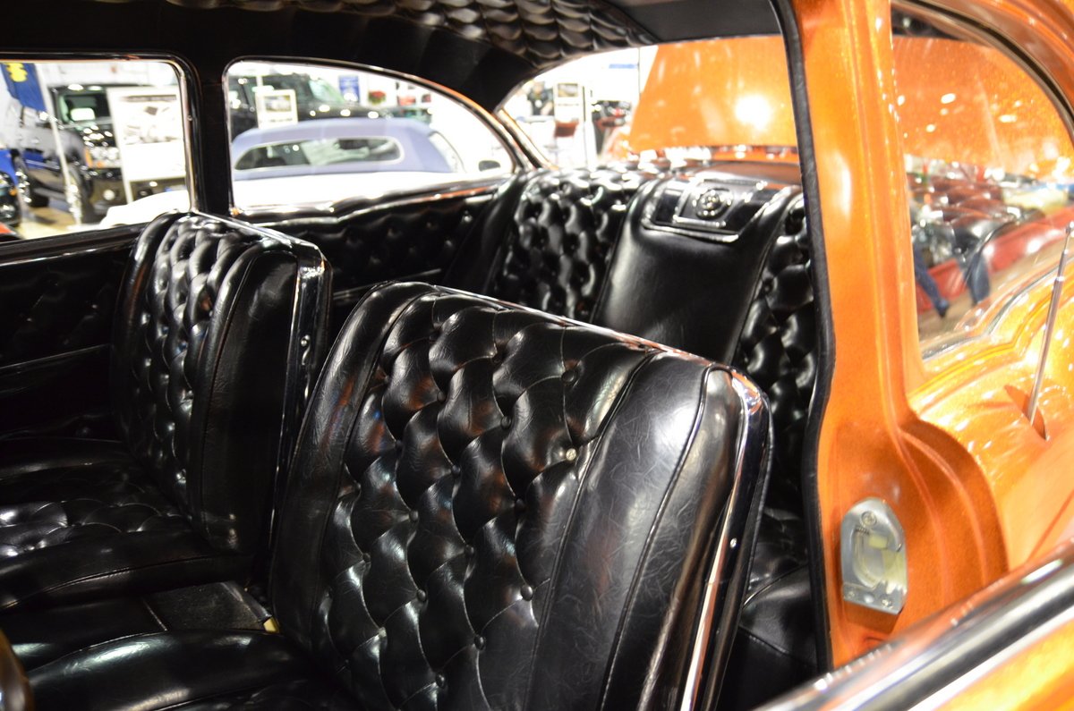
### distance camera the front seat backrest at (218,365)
2.19 m

